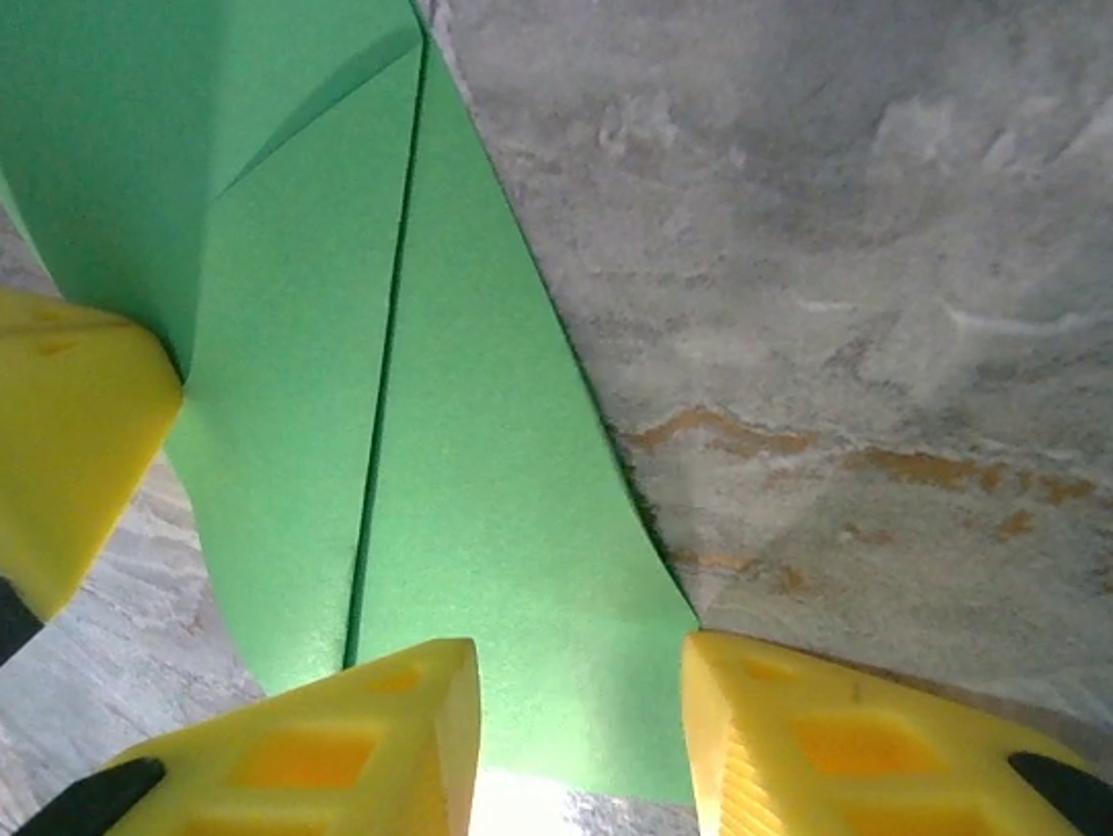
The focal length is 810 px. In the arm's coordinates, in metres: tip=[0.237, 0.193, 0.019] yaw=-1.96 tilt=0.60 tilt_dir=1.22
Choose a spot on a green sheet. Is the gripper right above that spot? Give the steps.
Green sheet: pixel (189, 74)
Going straight down, the gripper lands at: (617, 635)
Gap right in the image ≈ -0.058 m
Gap up in the image ≈ 0.064 m
Image right, in the arm's axes = (cos(yaw), sin(yaw)) = (cos(-1.96), sin(-1.96)) = (-0.379, -0.925)
Image up, in the arm's axes = (-sin(yaw), cos(yaw)) = (0.925, -0.379)
Move = gap right × image right + gap up × image up = -0.058 × (-0.379, -0.925) + 0.064 × (0.925, -0.379) = (0.081, 0.029) m
Target = tip + move = (0.237, 0.193) + (0.081, 0.029) = (0.318, 0.222) m
Length of the move = √(0.081² + 0.029²) = 0.086 m
Lined up (within 0.02 m)? 0.086 ≥ 0.02, so no
